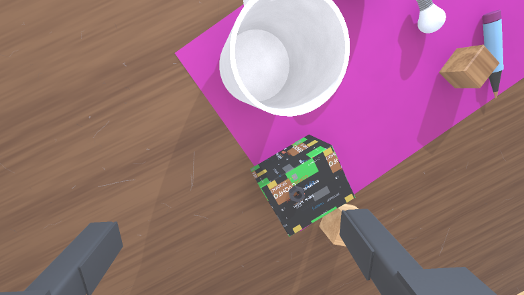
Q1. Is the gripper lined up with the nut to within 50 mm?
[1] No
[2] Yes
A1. [1] No

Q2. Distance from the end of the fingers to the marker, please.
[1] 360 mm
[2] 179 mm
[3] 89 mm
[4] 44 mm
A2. [1] 360 mm

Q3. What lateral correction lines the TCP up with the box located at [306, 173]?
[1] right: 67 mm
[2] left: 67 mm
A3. [1] right: 67 mm

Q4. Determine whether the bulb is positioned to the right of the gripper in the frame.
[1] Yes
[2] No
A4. [1] Yes

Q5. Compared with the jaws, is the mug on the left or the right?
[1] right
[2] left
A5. [1] right

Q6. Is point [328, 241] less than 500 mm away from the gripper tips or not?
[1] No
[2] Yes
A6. [2] Yes

